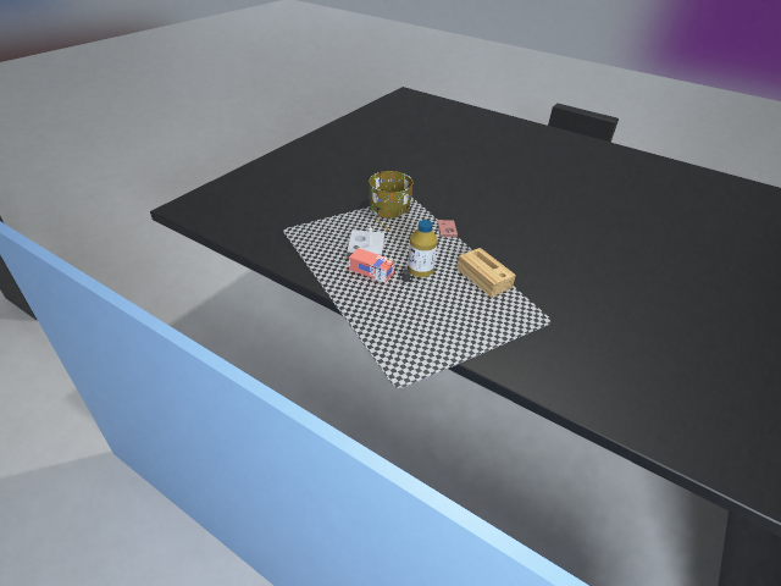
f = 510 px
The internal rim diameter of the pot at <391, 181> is 4 in.
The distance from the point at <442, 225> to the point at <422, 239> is 9 in.
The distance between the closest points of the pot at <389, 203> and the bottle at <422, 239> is 7 in.
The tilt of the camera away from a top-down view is 49 degrees.
